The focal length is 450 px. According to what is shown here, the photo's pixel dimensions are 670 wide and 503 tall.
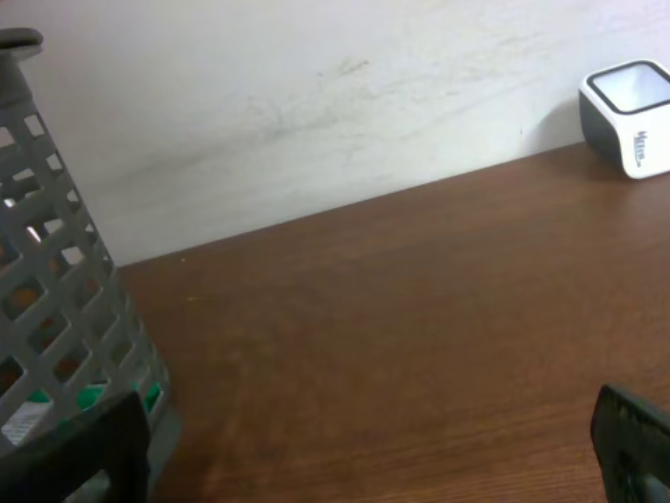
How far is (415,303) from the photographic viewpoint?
0.400 meters

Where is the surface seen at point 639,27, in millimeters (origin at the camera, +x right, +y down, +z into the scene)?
(354, -261, 494)

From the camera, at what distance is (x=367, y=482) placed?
270 mm

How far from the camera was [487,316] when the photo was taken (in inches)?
13.93

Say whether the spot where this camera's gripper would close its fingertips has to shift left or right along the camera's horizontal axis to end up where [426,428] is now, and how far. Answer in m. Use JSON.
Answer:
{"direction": "right", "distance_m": 0.052}

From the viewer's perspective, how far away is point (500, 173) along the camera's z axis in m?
0.563

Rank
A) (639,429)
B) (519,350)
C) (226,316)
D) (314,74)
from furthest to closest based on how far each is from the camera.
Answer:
1. (314,74)
2. (226,316)
3. (519,350)
4. (639,429)

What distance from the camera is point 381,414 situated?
31.0 cm

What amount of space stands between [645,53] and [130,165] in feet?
2.226

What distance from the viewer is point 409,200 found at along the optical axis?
588 mm

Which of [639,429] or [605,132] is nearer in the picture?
[639,429]

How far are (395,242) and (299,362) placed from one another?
0.186 m

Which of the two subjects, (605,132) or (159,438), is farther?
(605,132)

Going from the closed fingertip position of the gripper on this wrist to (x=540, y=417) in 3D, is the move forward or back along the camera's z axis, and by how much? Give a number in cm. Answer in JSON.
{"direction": "forward", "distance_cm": 16.9}

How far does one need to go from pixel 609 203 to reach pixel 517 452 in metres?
0.293

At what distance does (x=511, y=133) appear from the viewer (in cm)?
57.3

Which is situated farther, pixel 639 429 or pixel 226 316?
pixel 226 316

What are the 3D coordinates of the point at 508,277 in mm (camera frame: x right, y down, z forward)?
(153, 23, 385)

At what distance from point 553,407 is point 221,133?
517 mm

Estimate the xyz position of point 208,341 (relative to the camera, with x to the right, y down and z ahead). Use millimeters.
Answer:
(-124, 89, 461)

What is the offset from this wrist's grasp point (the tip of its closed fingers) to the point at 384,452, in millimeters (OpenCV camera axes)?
(24, 93, 189)

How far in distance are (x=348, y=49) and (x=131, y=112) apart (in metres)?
0.296

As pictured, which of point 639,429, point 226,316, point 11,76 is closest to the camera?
point 639,429

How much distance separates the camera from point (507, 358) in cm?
31.1

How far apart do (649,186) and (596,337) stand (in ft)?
0.739

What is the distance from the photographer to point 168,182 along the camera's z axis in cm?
66.1

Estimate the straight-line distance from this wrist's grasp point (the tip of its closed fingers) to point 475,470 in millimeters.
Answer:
195
